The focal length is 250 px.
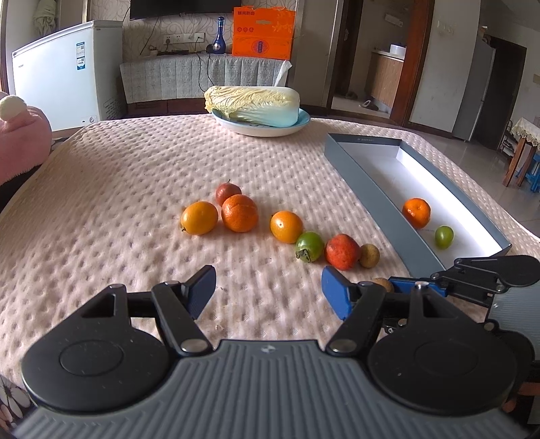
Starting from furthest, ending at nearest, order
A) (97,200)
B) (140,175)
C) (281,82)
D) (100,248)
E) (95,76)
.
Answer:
(281,82), (95,76), (140,175), (97,200), (100,248)

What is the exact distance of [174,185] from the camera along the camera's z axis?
315mm

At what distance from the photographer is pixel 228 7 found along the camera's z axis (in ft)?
4.798

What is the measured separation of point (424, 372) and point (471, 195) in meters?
0.522

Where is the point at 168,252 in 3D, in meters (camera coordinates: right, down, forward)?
(-0.097, 0.039, 0.228)

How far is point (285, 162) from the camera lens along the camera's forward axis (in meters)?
0.392

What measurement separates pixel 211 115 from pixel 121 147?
0.721ft

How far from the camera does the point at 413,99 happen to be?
7.203 ft

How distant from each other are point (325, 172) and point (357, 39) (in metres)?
3.474

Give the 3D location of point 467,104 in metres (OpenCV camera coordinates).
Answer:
(2.540, -1.374, 2.261)

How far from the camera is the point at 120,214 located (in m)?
0.260

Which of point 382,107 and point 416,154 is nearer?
point 416,154

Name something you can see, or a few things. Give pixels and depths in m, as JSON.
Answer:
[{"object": "blue plate", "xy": [263, 130], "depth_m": 0.433}, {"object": "persimmon", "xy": [287, 227], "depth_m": 0.242}, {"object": "cabbage", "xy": [253, 105], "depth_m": 0.455}, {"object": "tangerine", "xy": [240, 213], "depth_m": 0.245}, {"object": "dark red fruit", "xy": [228, 192], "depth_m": 0.273}]

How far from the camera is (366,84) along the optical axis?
314.1cm

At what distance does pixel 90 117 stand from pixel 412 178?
1.860 meters

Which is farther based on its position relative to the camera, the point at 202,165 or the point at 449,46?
the point at 449,46

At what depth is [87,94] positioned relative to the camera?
1.217 metres

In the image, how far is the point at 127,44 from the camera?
4.992ft
